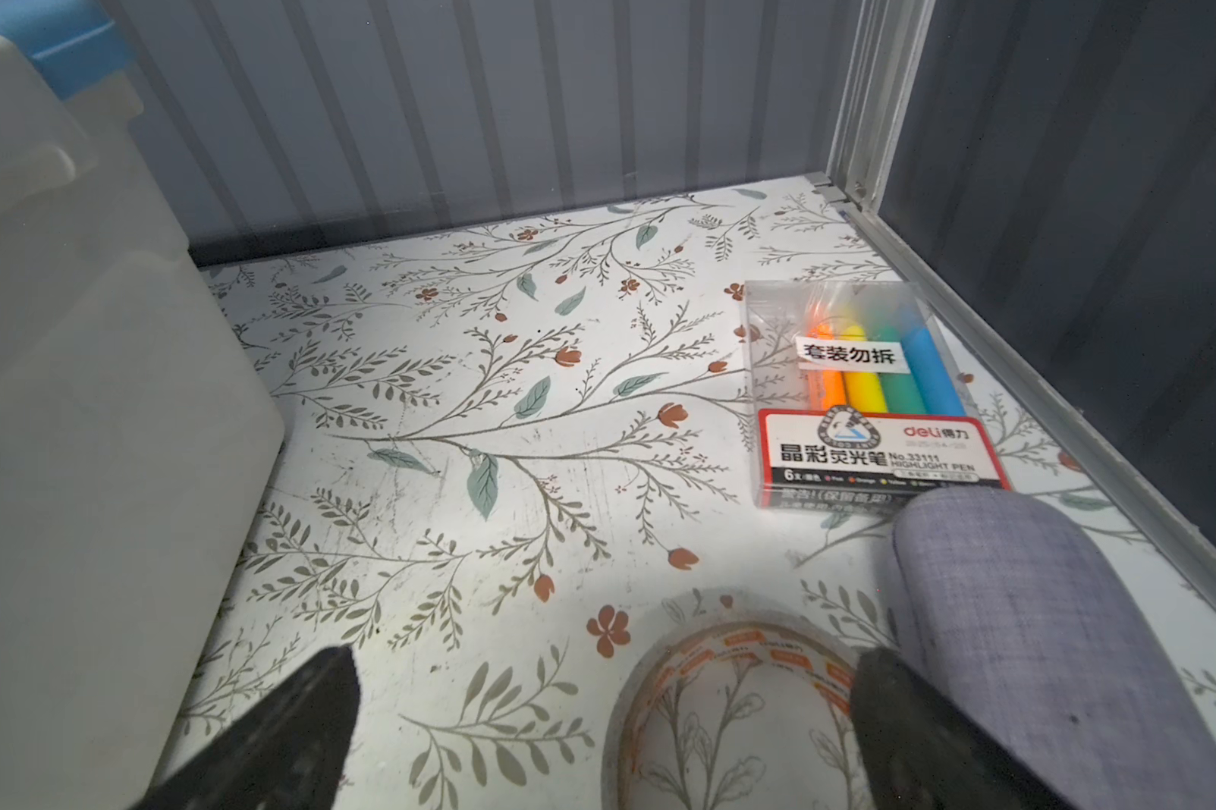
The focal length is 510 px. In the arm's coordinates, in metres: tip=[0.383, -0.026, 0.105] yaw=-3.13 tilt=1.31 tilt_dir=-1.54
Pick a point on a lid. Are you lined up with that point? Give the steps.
Lid: at (58, 26)
Where the gripper would land, going straight down: (618, 778)
Error right in the picture: about -0.145 m
Error up in the picture: about 0.135 m
Picture right, in the arm's axes = (cos(yaw), sin(yaw)) = (cos(-3.13), sin(-3.13)) = (-1.000, -0.012)
Picture up, in the arm's axes = (-sin(yaw), cos(yaw)) = (0.012, -1.000)
Move = error right * picture right + error up * picture up = -0.145 * (-1.000, -0.012) + 0.135 * (0.012, -1.000) = (0.147, -0.133) m
Target = tip + move = (0.383, -0.026) + (0.147, -0.133) = (0.530, -0.159) m
Length of the move = sqrt(0.147^2 + (-0.133)^2) = 0.198 m
Lined up (within 0.02 m)? 0.198 >= 0.02, so no
